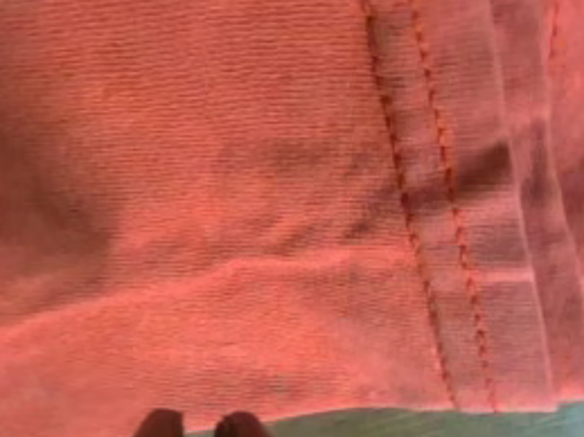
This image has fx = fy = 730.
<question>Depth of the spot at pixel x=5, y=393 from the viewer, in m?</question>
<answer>about 0.134 metres</answer>
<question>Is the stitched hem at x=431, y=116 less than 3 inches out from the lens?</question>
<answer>no</answer>
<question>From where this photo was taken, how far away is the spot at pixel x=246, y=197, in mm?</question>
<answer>about 111 millimetres</answer>
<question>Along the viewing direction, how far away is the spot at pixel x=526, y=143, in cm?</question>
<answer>about 10.9 centimetres</answer>
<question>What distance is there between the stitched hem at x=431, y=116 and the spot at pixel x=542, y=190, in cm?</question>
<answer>about 2.2 centimetres</answer>
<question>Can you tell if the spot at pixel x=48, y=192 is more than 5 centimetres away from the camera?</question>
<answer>yes</answer>
